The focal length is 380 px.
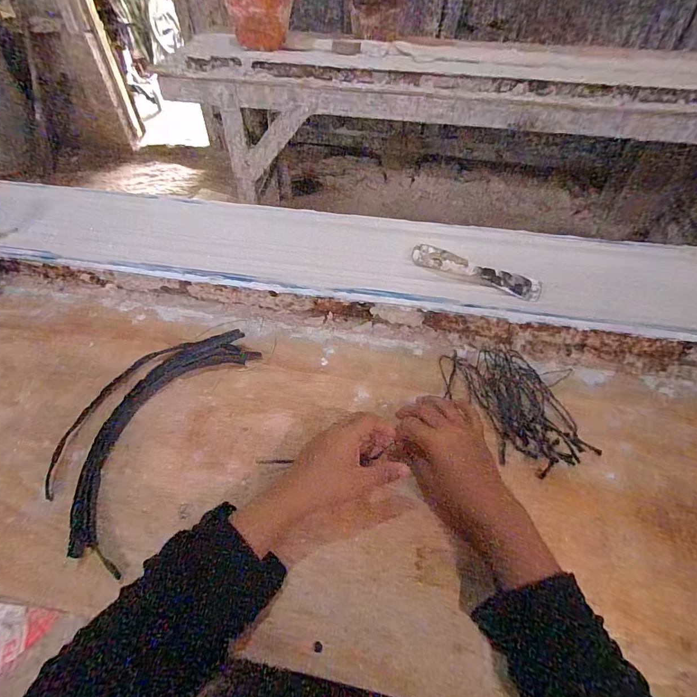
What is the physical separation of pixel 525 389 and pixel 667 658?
26.3 cm

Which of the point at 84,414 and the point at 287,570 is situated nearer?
the point at 287,570

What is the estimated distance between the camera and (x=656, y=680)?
360 mm

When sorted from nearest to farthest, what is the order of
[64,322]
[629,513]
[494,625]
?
1. [494,625]
2. [629,513]
3. [64,322]

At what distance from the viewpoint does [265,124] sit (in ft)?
4.145

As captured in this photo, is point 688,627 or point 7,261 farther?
point 7,261

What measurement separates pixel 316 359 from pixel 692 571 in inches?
17.32

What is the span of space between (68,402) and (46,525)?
15.0 centimetres

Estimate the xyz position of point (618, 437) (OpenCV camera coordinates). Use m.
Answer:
(0.317, 0.103, 0.488)

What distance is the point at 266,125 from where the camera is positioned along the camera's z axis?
4.150ft

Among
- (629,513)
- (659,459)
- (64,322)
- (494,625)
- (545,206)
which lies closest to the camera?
(494,625)

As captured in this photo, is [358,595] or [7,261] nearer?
[358,595]

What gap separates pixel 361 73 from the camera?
44.61 inches

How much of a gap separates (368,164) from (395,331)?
204.9cm

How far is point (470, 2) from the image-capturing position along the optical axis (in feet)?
5.630

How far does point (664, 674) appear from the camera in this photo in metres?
0.362

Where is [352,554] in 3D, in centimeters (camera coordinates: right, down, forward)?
(0.1, 20.0, 38.8)

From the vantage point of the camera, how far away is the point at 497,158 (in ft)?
7.184

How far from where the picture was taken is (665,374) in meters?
0.541

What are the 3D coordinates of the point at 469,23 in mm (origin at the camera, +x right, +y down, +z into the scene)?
(559, -1545, 1774)

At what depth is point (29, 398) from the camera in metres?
0.462

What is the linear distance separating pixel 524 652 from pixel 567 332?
0.376 metres

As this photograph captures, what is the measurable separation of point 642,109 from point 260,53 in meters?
1.150
